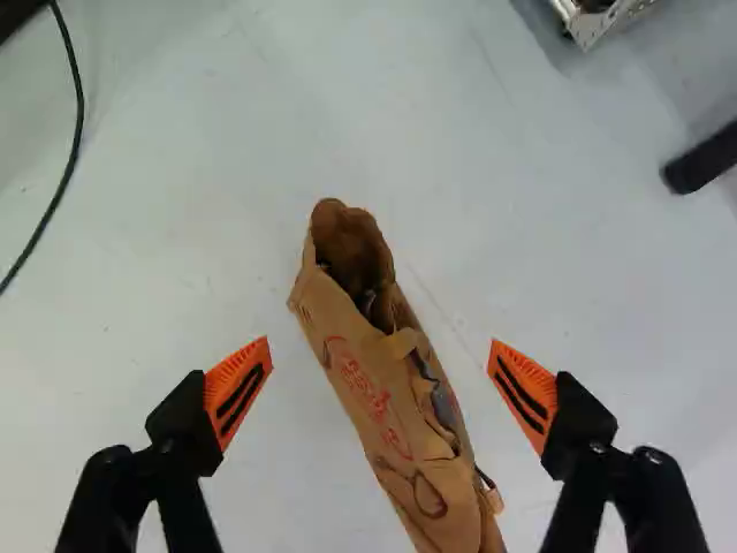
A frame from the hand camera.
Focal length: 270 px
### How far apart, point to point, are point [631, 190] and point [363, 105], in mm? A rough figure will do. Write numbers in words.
five hundred thirty-five millimetres

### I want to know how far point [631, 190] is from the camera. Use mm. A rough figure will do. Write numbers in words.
five hundred sixteen millimetres

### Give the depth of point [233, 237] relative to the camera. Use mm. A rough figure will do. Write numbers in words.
five hundred twenty-four millimetres

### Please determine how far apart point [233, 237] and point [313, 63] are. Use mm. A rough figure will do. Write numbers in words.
three hundred sixty-four millimetres

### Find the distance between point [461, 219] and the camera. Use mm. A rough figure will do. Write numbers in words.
five hundred twenty millimetres

